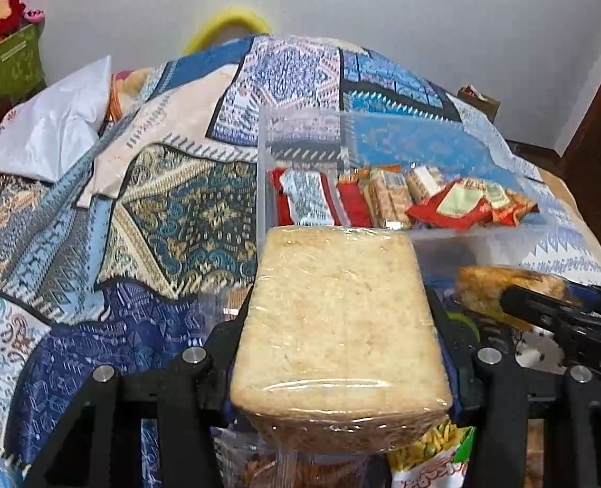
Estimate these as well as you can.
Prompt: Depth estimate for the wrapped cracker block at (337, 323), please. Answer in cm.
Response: Seen from the camera, the wrapped cracker block at (337, 323) lies at a depth of 8.8cm.

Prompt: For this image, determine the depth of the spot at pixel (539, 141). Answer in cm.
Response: From where the picture was taken, the spot at pixel (539, 141) is about 164.3cm away.

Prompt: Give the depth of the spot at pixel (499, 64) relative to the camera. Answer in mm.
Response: Looking through the camera, the spot at pixel (499, 64) is about 1247mm away.

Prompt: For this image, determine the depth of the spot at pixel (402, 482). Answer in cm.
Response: The spot at pixel (402, 482) is at a depth of 13.5cm.

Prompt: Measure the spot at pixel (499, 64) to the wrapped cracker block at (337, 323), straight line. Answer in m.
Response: As the crow flies, the spot at pixel (499, 64) to the wrapped cracker block at (337, 323) is 1.794m.

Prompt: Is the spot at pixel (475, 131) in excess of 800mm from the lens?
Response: no

